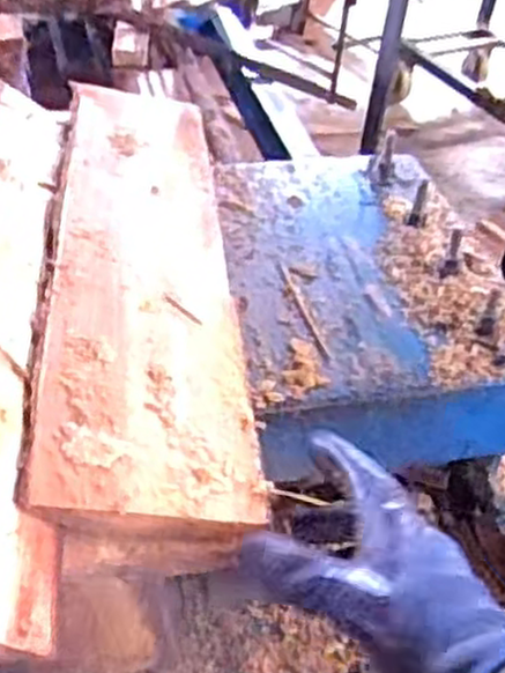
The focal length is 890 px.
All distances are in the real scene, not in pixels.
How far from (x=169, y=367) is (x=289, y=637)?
0.218m

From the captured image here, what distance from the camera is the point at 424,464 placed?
0.700 meters

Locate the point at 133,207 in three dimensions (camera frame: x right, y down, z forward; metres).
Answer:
(-0.090, -0.096, 0.691)

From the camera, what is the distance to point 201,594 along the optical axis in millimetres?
639

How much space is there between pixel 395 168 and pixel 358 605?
520 mm

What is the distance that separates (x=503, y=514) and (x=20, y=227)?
1.354 feet

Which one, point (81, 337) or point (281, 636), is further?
point (281, 636)

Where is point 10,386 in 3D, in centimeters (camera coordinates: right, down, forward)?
(-13.8, 2.9, 50.7)

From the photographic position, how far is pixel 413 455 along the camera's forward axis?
0.674 meters

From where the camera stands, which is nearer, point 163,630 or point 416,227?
point 163,630

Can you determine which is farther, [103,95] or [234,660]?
[103,95]

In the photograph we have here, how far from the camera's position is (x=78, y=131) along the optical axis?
0.758 meters

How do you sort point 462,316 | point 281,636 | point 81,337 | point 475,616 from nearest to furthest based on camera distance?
point 475,616, point 81,337, point 281,636, point 462,316

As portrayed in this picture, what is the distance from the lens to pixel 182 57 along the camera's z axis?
4.272ft

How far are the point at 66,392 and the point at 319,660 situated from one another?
26.5cm

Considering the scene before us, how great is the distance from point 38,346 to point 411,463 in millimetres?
305

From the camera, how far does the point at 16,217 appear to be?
630 millimetres

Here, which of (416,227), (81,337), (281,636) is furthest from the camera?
(416,227)

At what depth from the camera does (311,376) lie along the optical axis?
622 mm

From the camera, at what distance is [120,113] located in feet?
2.607

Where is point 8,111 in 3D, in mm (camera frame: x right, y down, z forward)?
(-194, -177, 730)

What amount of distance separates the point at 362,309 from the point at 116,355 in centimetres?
21.8

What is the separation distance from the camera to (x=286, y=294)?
69.2cm
